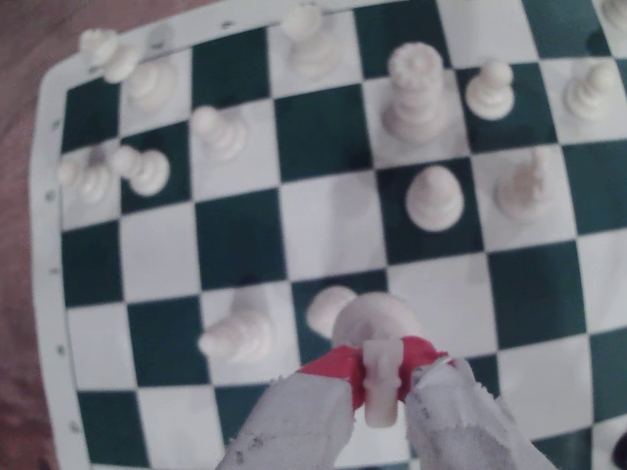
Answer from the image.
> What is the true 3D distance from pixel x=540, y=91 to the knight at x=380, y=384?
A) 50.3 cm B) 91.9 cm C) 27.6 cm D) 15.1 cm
D) 15.1 cm
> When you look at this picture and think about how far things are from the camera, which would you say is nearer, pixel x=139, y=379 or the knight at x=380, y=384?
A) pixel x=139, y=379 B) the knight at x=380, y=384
B) the knight at x=380, y=384
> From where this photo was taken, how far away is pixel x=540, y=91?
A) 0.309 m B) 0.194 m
B) 0.194 m
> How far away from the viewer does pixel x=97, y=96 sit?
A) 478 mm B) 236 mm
B) 236 mm
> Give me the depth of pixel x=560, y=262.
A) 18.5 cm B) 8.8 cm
A) 18.5 cm
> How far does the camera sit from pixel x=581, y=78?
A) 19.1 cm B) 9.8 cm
A) 19.1 cm
